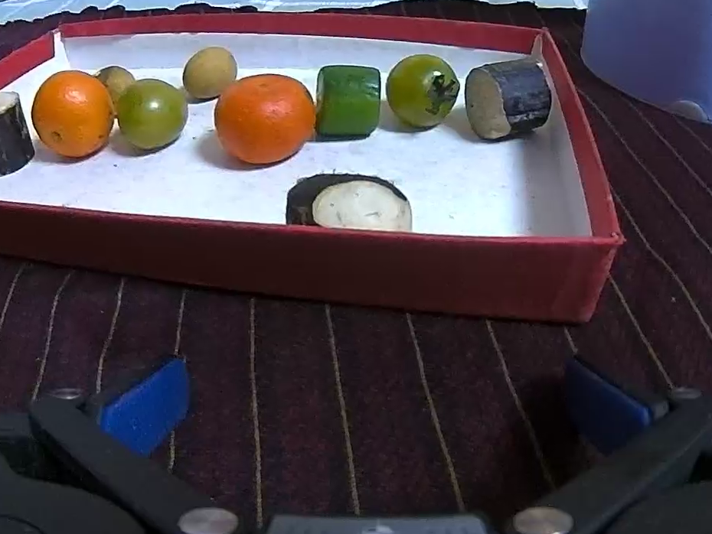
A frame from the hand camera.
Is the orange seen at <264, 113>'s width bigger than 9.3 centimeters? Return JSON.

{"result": false}

